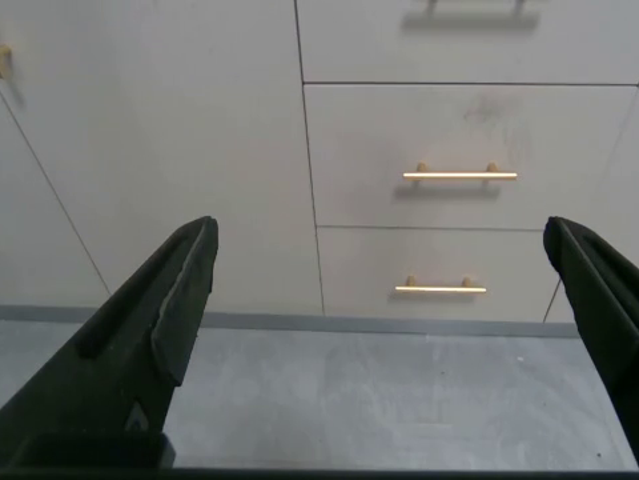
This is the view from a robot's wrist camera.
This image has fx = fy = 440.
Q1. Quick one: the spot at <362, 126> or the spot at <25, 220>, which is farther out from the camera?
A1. The spot at <25, 220>.

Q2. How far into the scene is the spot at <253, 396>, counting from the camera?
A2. 76.2cm.

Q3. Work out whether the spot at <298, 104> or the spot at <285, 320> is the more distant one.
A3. The spot at <285, 320>.

